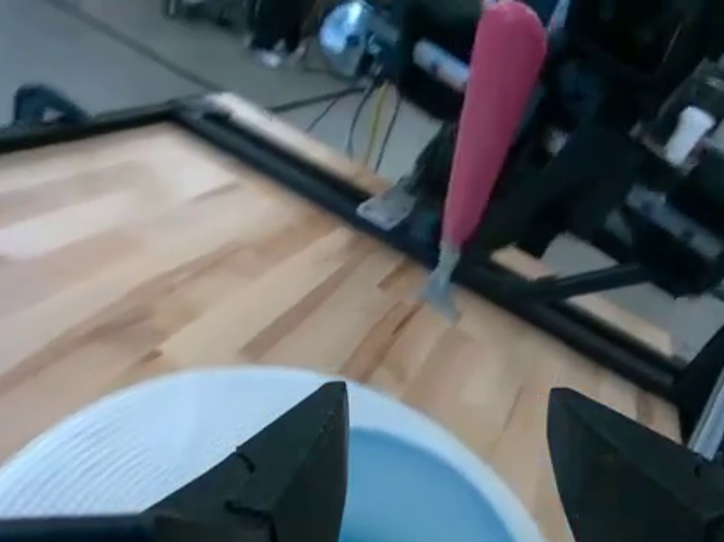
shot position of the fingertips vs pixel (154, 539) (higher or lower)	Higher.
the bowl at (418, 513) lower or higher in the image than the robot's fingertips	Lower.
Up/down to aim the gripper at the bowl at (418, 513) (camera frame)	Down.
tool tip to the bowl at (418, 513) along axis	18.4 centimetres.
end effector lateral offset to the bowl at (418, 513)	0.3 centimetres left.
